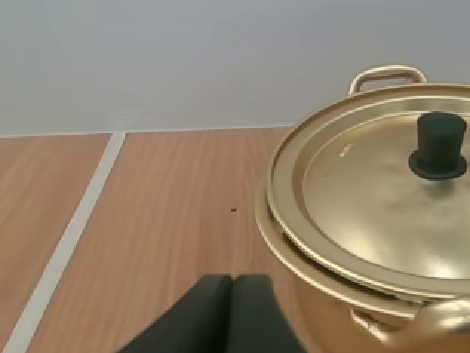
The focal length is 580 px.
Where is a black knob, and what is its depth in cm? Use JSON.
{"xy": [436, 160], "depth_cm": 26.8}
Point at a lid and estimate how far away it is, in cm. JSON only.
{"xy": [429, 190], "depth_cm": 26.4}
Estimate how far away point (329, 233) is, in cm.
25.5
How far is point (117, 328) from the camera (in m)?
0.301
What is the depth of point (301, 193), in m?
0.283
